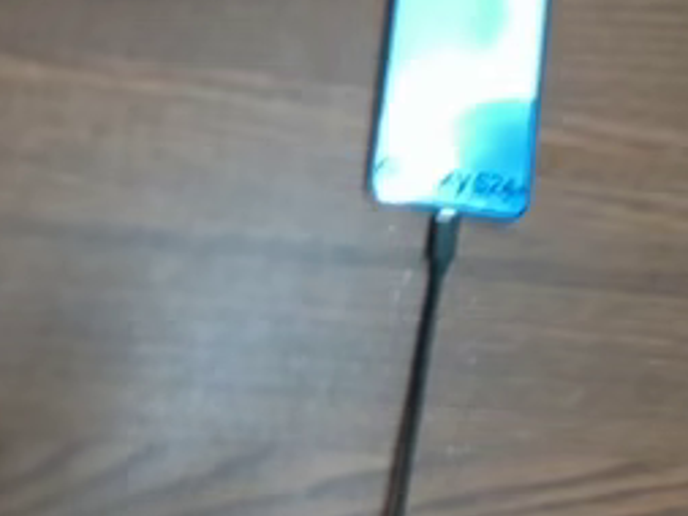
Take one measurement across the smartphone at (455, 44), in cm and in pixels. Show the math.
Real size ≈ 7.6 cm
Endpoints: (386, 36), (543, 56)
Size in pixels = √((543 − 386)² + (56 − 36)²) = 158 px
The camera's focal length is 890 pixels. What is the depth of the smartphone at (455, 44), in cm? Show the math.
Distance from the camera = focal length × real size / size in pixels = 890 × 7.6 / 158 = 42.8 cm
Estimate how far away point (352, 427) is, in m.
0.388
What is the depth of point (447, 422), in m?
0.397
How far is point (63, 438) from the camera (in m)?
0.363
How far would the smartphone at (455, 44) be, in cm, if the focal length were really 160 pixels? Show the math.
Distance from the camera = focal length × real size / size in pixels = 160 × 7.6 / 158 = 7.7 cm
